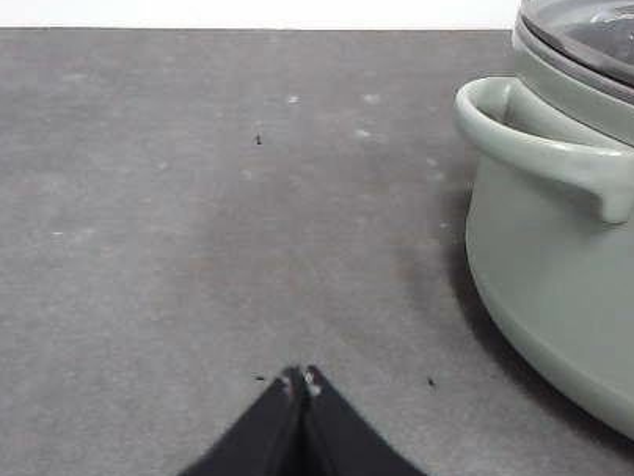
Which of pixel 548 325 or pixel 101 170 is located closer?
pixel 548 325

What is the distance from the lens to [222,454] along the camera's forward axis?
0.095m

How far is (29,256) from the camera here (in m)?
0.378

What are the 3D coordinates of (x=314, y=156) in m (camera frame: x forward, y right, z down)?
(0.494, -0.002, -0.057)

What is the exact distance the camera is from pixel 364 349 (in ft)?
1.057

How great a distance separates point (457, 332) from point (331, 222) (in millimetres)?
114

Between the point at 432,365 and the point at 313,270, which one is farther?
the point at 313,270

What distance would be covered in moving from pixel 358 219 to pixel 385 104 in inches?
7.35

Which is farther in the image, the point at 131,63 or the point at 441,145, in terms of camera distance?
the point at 131,63

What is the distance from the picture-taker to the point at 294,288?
0.360 metres

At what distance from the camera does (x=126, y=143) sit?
0.502 metres

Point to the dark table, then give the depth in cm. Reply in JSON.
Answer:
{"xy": [101, 230], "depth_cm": 40.2}

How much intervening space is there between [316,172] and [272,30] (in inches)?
13.10

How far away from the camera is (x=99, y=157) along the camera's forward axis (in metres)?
0.484

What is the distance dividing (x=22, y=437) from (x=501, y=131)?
0.684ft

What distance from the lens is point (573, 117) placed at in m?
0.239

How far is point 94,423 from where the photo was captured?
0.916 feet

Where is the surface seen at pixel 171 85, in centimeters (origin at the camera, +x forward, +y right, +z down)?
(60.6, -12.4, -13.0)
